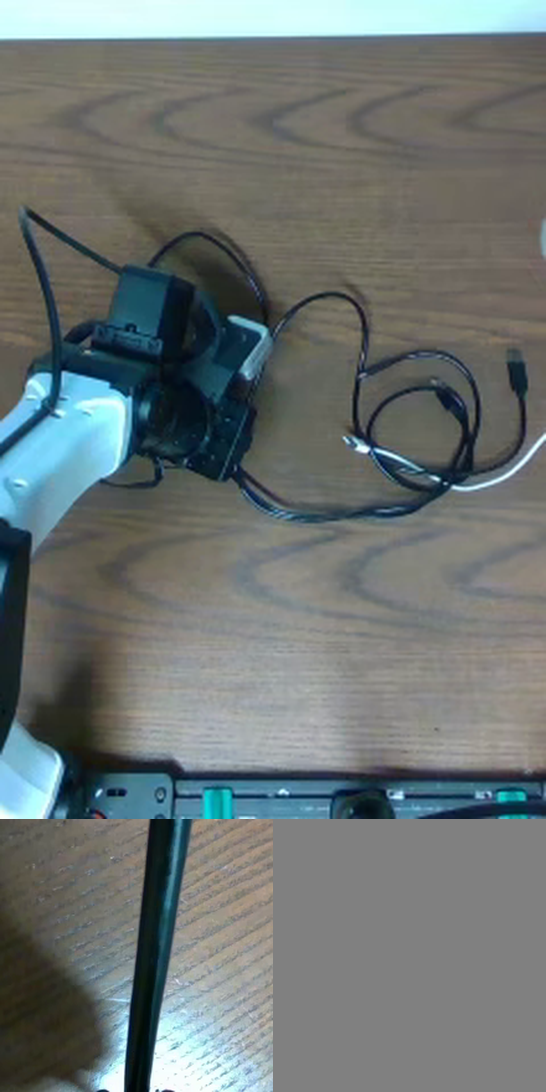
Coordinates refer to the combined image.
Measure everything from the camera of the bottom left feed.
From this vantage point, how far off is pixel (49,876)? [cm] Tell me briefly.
The distance between the lens and pixel (49,876) is 10.5 centimetres.
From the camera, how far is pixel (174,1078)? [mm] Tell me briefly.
The range from the camera to pixel (174,1078) is 121 millimetres.
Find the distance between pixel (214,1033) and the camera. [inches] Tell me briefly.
Measured from the camera, pixel (214,1033) is 4.9 inches away.
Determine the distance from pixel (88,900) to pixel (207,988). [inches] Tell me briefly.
The real-world distance between pixel (88,900) and pixel (207,988) is approximately 1.7 inches.
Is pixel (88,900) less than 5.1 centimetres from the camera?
No
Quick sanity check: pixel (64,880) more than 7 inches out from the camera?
No
